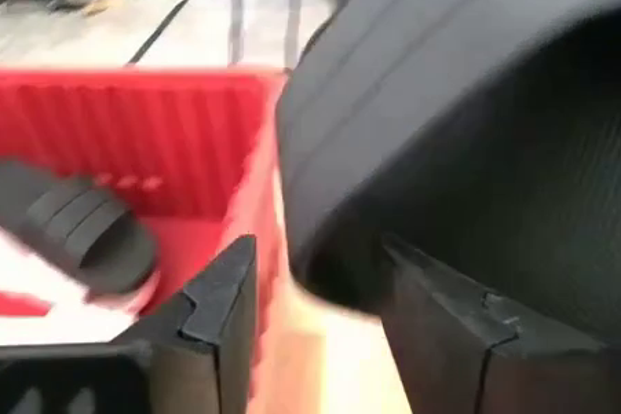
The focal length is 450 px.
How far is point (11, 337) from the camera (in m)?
0.410
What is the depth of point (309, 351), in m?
0.417
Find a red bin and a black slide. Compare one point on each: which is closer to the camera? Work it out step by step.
Red bin: pixel (165, 131), depth: about 47.3 cm
Black slide: pixel (65, 215), depth: about 42.6 cm
Depths: 42.6 < 47.3
Answer: black slide
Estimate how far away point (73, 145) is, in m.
0.503
